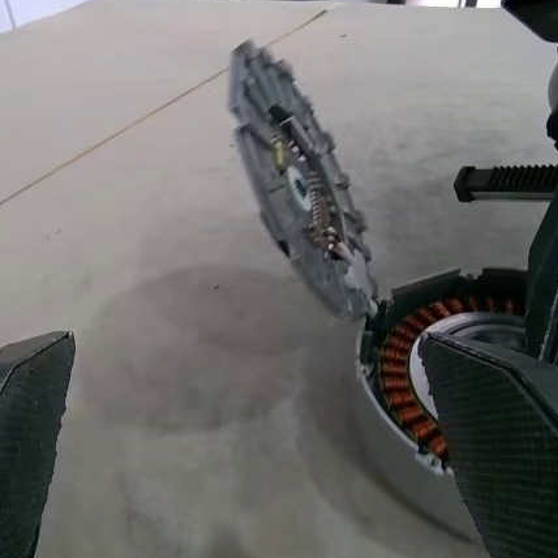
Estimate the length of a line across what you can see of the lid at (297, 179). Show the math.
Actual size ≈ 8.0 cm
Opposite edges: (244, 43), (351, 317)
Apparent size = √((351 − 244)² + (317 − 43)²) = 294 px
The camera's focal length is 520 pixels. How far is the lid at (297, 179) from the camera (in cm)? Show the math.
Distance from the camera = focal length × actual size ÷ apparent size = 520 × 8.0 ÷ 294 = 14.1 cm
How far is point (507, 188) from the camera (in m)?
0.192
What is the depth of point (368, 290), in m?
0.165
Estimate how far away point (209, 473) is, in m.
0.160
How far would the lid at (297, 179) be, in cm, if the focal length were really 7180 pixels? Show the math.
Distance from the camera = focal length × actual size ÷ apparent size = 7180 × 8.0 ÷ 294 = 195.4 cm
